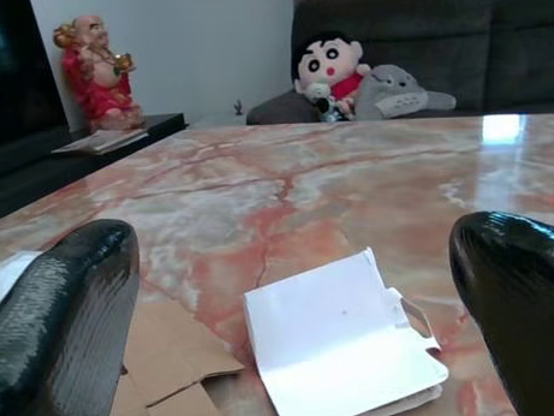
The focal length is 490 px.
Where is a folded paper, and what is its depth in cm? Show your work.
Pixel: (340, 339)
Opposite edges: (259, 376), (408, 321)
Apparent size = √((408 - 259)² + (376 - 321)²) = 159 px
Physical size ≈ 9.3 cm
Depth = focal length × physical size / apparent size = 490 × 9.3 / 159 = 28.7 cm
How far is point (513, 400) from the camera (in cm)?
8.6
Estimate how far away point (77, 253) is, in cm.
7.7
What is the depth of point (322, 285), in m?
0.287
